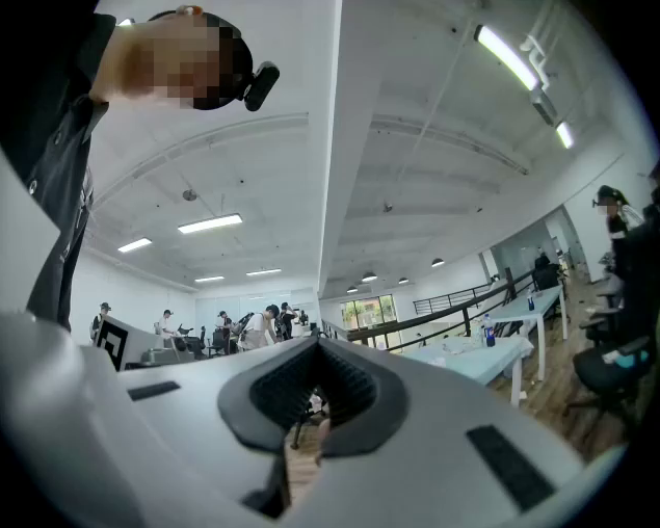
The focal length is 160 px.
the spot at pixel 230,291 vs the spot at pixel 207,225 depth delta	11 ft
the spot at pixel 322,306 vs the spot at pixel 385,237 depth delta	7 ft
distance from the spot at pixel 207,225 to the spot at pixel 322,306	21 ft
